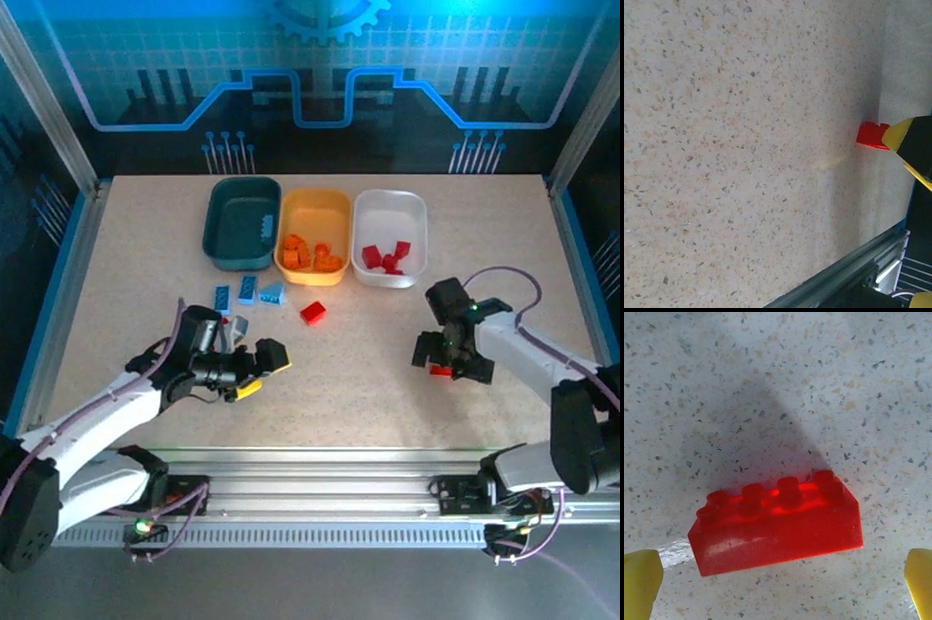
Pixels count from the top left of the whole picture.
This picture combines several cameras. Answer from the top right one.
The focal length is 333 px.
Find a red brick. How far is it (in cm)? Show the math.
Pixel: (871, 134)
Edges: (871, 147), (875, 123)
Size in the image = √((875 − 871)² + (147 − 123)²) = 24 px
Actual size ≈ 2.6 cm
Distance = focal length × actual size / size in the image = 333 × 2.6 / 24 = 36.1 cm
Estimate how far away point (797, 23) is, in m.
0.23
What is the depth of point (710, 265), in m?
0.22
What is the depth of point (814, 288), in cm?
38.4
